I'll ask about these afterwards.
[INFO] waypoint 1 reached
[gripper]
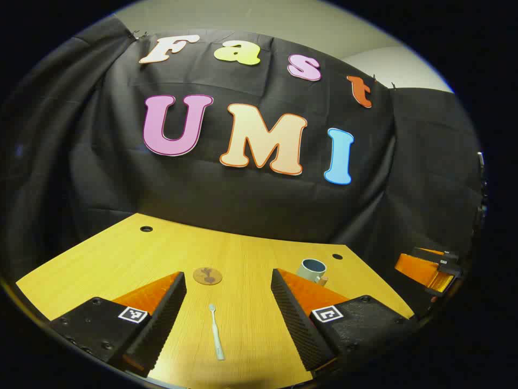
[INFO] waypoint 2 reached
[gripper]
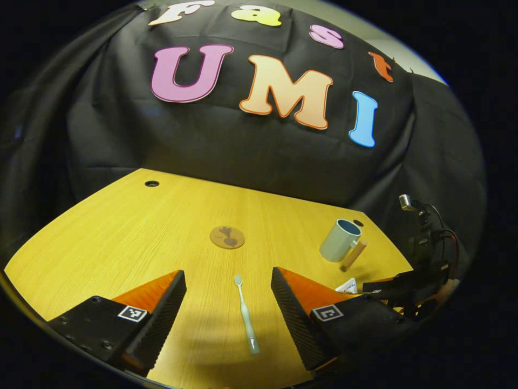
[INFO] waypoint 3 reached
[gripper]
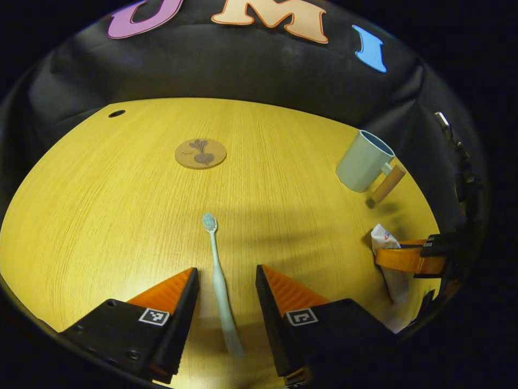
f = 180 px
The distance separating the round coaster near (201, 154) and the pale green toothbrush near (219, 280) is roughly 20.9 cm.
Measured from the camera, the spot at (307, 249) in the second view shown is 40.8 cm away.
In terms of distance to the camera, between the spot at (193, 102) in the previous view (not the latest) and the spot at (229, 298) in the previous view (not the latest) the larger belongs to the spot at (193, 102) in the previous view (not the latest).
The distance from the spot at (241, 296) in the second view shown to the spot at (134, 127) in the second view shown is 73.6 cm.
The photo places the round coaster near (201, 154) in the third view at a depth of 25.5 cm.
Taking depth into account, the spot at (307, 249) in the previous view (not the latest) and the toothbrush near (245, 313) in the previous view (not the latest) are 25.0 cm apart.
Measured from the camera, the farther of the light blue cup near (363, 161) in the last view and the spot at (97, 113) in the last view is the spot at (97, 113) in the last view.
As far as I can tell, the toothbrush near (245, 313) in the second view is 20.4 cm from the camera.
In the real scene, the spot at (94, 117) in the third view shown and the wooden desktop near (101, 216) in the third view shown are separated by 46.0 cm, point to point.
